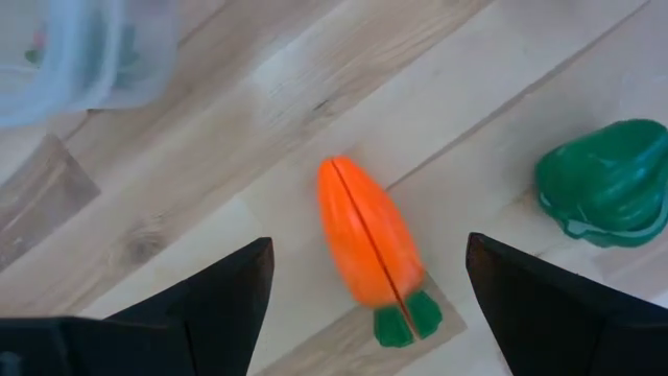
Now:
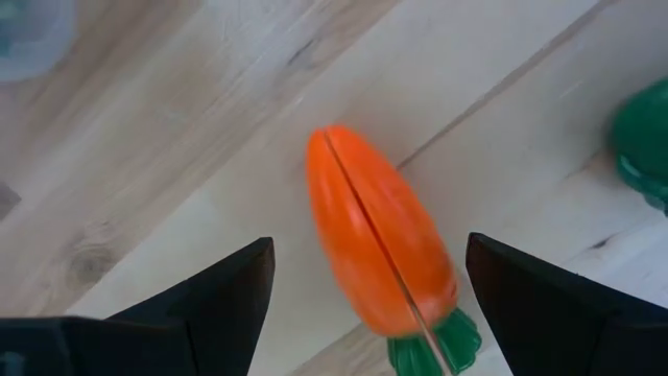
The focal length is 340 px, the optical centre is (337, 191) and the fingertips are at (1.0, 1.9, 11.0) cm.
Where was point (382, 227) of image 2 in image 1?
[374, 231]
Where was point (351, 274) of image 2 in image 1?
[348, 263]
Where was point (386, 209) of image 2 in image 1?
[377, 219]
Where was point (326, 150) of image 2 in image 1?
[333, 174]
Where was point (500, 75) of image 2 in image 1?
[460, 131]
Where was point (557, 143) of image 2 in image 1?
[498, 183]
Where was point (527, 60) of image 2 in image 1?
[479, 121]
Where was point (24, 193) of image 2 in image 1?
[104, 188]
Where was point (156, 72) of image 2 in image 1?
[218, 110]
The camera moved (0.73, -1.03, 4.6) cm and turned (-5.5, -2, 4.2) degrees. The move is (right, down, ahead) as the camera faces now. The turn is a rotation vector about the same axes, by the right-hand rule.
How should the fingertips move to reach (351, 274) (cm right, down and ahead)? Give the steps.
In image 1: (348, 263)
Lens distortion: small
Without the rotation = (348, 263) rotated by (5.5, 2, -4.2) degrees = (364, 228)
Shift in y = 228 - 274 = -46 px
Pixels from centre = 228 - 191 = 37 px
Depth = (focal length * move down - pixels from centre * move ahead) / shift = (340 * (-1.03) - 37 * 4.6) / (-46) = (-350.2 - 170.2) / (-46) = -520.4 / (-46) = 11.3 cm
Right of the camera = (x - centre x) * depth / focal length = (351 - 337) * 11.3 / 340 = 0.5 cm
Down from the camera = (y - centre y) * depth / focal length = (274 - 191) * 11.3 / 340 = 2.8 cm
Offset = (right, down, depth) - fingertips = (0.5, 2.8, 11.3) - (1.0, 1.9, 11.0) = (-0.5, 0.9, 0.3) cm
Between the fingers? yes
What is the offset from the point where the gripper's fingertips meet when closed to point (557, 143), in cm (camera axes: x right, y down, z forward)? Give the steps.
In image 1: (498, 183)
Lens distortion: small
Without the rotation = (498, 183) rotated by (5.5, 2, -4.2) degrees = (512, 137)
Shift in x = 512 - 557 = -45 px
Pixels from centre = 512 - 337 = 175 px
Depth = (focal length * move right - pixels from centre * move ahead) / shift = (340 * 0.73 - 175 * 4.6) / (-45) = (248.2 - 805) / (-45) = -556.8 / (-45) = 12.4 cm
Right of the camera = (x - centre x) * depth / focal length = (557 - 337) * 12.4 / 340 = 8.0 cm
Down from the camera = (y - centre y) * depth / focal length = (143 - 191) * 12.4 / 340 = -1.8 cm
Offset = (right, down, depth) - fingertips = (8.0, -1.8, 12.4) - (1.0, 1.9, 11.0) = (7.0, -3.7, 1.4) cm
Between the fingers? no
